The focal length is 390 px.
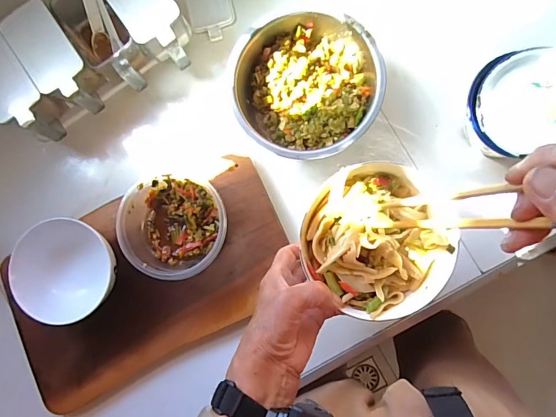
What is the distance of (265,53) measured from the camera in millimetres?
528

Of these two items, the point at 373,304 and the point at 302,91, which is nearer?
the point at 373,304

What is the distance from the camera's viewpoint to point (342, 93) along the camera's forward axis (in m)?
0.506

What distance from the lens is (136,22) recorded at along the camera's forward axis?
19.35 inches

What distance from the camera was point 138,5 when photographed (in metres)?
0.493

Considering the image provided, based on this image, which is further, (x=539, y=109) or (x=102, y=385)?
(x=102, y=385)

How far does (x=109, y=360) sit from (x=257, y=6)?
21.20 inches

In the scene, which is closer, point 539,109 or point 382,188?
point 382,188

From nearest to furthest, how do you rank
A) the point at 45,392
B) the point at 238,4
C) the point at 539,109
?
the point at 539,109
the point at 45,392
the point at 238,4

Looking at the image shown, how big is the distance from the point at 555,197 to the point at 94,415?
0.609 metres

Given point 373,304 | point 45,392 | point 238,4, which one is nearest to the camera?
point 373,304

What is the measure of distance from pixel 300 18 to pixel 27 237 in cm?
45.1

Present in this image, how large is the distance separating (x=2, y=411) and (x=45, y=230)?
28.8cm

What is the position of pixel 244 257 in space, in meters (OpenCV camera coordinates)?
(-0.045, 0.067, 0.513)

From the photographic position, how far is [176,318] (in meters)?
0.519

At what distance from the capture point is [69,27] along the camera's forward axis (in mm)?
527

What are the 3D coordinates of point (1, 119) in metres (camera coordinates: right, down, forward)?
(-0.345, -0.109, 0.494)

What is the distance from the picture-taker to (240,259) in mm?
513

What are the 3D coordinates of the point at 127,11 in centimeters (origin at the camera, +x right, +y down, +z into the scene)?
(-18.3, -23.7, 49.2)

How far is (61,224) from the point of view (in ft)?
1.697

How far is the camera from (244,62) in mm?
504

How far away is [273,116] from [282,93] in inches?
1.30

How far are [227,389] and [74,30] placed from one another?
495 millimetres
